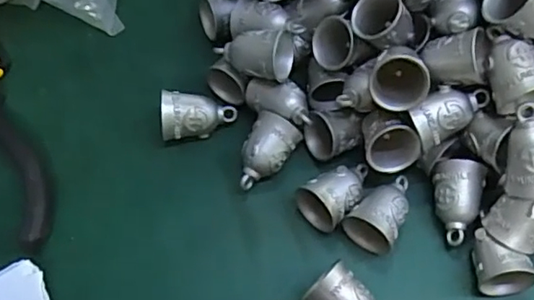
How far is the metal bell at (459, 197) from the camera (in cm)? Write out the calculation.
Edges: (470, 159), (448, 245)
Actual size ≈ 4.1 cm
Size in the image = √((470 - 448)² + (245 - 159)²) = 89 px
Focal length ≈ 560 px
Distance = focal length · actual size / size in the image = 560 · 4.1 / 89 = 25.8 cm
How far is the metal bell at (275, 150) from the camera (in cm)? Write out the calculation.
Edges: (280, 116), (244, 190)
Actual size ≈ 4.1 cm
Size in the image = √((280 - 244)² + (190 - 116)²) = 82 px
Distance = focal length · actual size / size in the image = 560 · 4.1 / 82 = 28.0 cm
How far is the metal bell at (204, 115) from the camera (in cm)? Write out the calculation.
Edges: (160, 113), (238, 113)
Actual size ≈ 3.9 cm
Size in the image = 238 - 160 = 78 px
Distance = focal length · actual size / size in the image = 560 · 3.9 / 78 = 28.0 cm
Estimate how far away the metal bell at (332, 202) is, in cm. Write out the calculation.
Edges: (364, 163), (311, 224)
Actual size ≈ 3.8 cm
Size in the image = √((364 - 311)² + (224 - 163)²) = 81 px
Distance = focal length · actual size / size in the image = 560 · 3.8 / 81 = 26.3 cm
